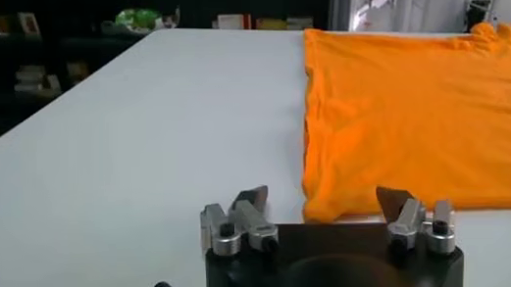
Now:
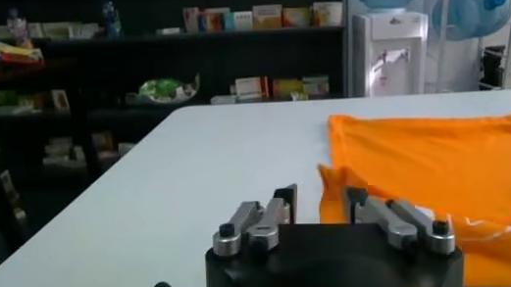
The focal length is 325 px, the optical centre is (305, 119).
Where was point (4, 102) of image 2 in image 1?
out of view
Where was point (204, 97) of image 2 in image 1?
hidden
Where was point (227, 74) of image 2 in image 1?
[209, 9]
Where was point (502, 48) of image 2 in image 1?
[487, 2]
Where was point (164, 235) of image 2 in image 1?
[143, 131]
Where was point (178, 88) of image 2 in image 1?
[158, 20]
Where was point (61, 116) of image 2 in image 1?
[31, 41]
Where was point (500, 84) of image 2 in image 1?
hidden
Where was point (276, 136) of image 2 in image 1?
[253, 59]
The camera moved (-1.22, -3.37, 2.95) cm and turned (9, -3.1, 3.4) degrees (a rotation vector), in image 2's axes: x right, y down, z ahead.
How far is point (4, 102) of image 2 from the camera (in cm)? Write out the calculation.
Same point in image 1: out of view, so can't triangulate
Depth by eye ≈ 186.3 cm
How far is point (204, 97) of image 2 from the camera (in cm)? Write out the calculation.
Same point in image 1: hidden, so can't triangulate
Depth by eye ≈ 181.6 cm
